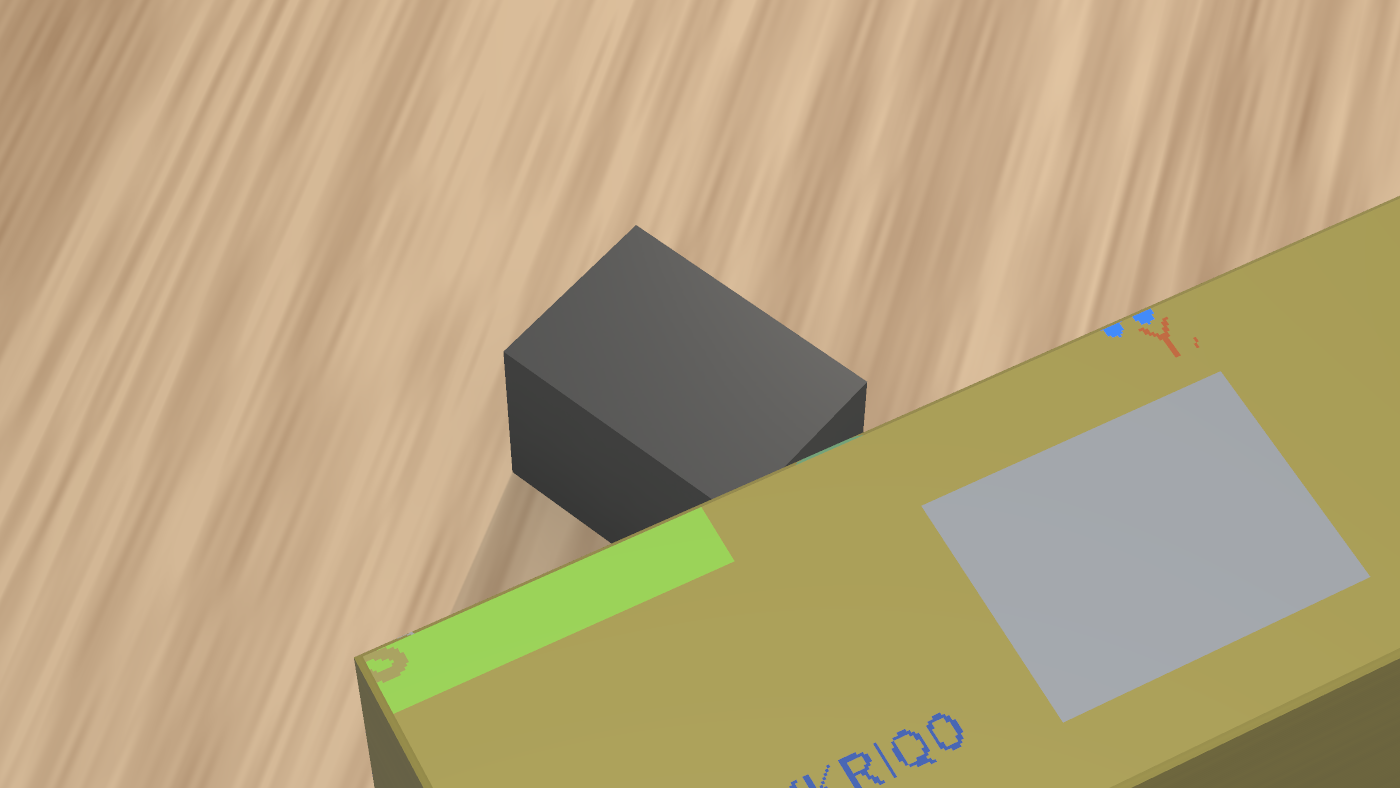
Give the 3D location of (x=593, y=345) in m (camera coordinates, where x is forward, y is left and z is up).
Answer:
(0.687, 0.021, 0.010)

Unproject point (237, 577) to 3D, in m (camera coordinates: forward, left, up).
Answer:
(0.709, 0.094, -0.037)

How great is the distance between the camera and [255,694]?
69.4cm

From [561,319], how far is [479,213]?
7.6 centimetres

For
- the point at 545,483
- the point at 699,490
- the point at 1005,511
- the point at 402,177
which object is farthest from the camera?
the point at 402,177

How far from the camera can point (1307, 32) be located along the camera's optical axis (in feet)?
2.589

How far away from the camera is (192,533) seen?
71.5cm

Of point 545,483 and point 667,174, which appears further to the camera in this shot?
point 667,174

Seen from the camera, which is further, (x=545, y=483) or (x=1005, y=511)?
(x=545, y=483)

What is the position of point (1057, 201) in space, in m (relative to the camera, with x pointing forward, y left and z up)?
(0.763, -0.078, 0.042)

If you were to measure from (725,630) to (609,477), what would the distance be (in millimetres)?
300

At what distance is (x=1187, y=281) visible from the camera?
0.751 m

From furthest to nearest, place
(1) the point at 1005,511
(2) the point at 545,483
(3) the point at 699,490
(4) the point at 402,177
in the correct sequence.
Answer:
(4) the point at 402,177 > (2) the point at 545,483 > (3) the point at 699,490 > (1) the point at 1005,511

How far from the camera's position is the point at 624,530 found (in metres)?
0.705

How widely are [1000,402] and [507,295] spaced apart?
1.138 ft

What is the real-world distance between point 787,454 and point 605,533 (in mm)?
56

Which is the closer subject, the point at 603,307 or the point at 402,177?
the point at 603,307

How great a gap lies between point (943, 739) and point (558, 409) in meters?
0.309

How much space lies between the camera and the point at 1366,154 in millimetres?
770

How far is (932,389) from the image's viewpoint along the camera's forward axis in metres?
0.735

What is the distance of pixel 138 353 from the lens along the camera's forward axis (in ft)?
2.425

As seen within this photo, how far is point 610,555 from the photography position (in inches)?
15.69

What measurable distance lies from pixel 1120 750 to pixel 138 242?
41.3 centimetres
